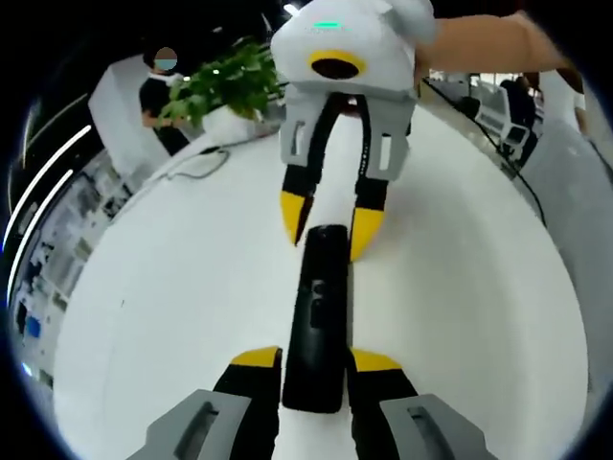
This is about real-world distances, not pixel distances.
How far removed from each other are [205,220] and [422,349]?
302mm

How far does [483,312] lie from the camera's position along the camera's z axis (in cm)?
11.2

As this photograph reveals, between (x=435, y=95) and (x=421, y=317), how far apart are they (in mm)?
4934

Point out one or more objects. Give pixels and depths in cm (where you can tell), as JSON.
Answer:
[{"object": "white round table", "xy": [144, 315]}, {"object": "black remote control", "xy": [319, 320], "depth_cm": 11.8}, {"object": "green potted plant", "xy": [223, 83]}, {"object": "thin cable", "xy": [215, 169]}]

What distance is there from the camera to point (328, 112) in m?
0.122

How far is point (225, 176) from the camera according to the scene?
1.171ft

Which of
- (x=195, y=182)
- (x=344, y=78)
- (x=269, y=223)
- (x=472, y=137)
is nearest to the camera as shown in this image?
(x=344, y=78)

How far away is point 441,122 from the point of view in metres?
0.385

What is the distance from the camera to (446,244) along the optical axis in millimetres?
161

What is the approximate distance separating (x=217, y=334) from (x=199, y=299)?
49 millimetres

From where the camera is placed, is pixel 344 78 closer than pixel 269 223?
Yes

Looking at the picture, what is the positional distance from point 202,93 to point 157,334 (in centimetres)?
50.3

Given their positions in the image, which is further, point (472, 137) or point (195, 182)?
point (472, 137)

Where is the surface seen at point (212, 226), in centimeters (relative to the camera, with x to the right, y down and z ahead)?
(-14.3, -2.8, 25.1)

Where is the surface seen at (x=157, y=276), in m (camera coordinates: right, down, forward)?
(-0.216, 0.040, 0.212)

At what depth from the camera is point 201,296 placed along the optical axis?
17.7cm

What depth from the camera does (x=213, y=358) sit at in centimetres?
13.3

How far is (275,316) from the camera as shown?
0.151 meters
